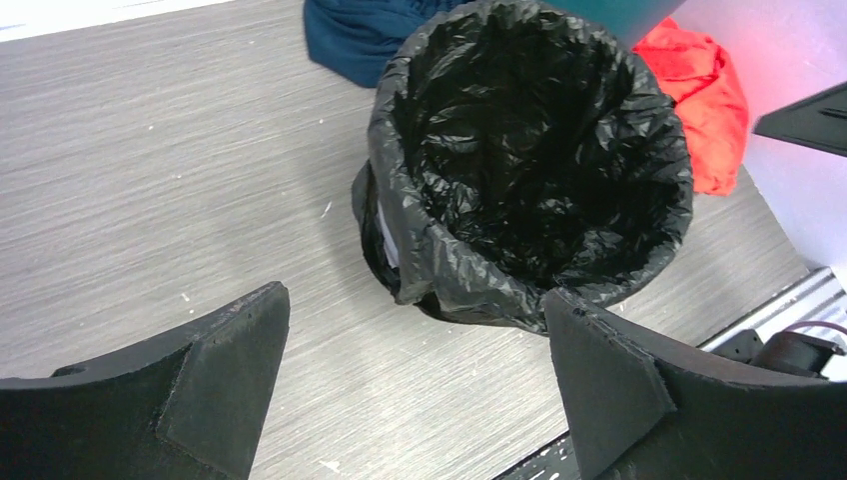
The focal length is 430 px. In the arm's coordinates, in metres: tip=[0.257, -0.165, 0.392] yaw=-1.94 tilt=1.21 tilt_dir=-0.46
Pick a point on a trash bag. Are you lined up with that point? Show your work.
Trash bag: at (524, 184)
Where the gripper would land if it went straight down: (347, 362)
Error right in the picture ≈ 0.176 m
Error up in the picture ≈ 0.184 m
Picture right, in the arm's axes = (cos(yaw), sin(yaw)) = (cos(-1.94), sin(-1.94)) = (-0.361, -0.933)
Picture up, in the arm's axes = (-sin(yaw), cos(yaw)) = (0.933, -0.361)
Move = error right · picture right + error up · picture up = 0.176 · (-0.361, -0.933) + 0.184 · (0.933, -0.361) = (0.108, -0.231) m
New position = tip + move = (0.257, -0.165) + (0.108, -0.231) = (0.365, -0.396) m
Length of the move = √(0.108² + (-0.231)²) = 0.255 m
Lined up (within 0.02 m)? 0.255 ≥ 0.02, so no
